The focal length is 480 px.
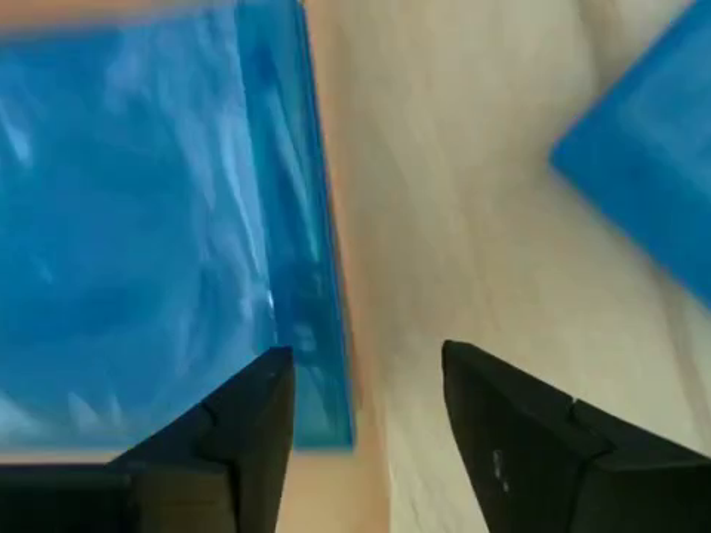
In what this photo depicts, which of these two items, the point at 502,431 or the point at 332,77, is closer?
the point at 502,431

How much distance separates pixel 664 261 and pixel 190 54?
0.509 feet

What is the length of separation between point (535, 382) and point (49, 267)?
0.16 meters

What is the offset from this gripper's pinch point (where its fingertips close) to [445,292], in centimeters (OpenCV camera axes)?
(2.6, -1.2, 4.5)

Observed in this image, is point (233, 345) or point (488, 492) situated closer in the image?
point (488, 492)

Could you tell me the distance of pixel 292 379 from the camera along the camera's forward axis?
95mm

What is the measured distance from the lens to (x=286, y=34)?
0.14 m

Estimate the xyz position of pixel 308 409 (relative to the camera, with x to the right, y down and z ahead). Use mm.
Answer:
(-15, 46, 155)

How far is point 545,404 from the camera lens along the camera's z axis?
0.07 m

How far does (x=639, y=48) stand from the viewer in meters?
0.14

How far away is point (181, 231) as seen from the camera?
0.16 metres

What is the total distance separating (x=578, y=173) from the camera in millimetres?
139

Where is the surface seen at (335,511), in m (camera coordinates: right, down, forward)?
(-0.007, 0.088, 0.170)

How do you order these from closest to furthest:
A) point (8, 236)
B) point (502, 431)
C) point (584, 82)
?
point (502, 431) → point (584, 82) → point (8, 236)

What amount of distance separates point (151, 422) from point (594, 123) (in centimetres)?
16.9

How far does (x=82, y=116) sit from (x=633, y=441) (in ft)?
0.58

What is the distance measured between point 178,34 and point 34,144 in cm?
6.5

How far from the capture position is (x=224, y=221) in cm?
15.5

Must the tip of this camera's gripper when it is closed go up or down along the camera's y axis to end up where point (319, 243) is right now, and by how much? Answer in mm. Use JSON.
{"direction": "up", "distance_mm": 28}

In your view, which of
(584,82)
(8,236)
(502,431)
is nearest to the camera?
(502,431)

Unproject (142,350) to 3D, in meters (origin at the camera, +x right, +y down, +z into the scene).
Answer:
(-0.075, 0.029, 0.163)

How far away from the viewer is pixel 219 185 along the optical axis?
0.506 ft

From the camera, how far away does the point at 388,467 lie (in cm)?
16.5

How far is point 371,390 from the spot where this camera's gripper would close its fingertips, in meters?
0.06

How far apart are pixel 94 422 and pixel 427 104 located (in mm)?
160

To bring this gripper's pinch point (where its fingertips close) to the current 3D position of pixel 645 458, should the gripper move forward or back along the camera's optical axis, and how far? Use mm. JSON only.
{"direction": "back", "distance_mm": 50}
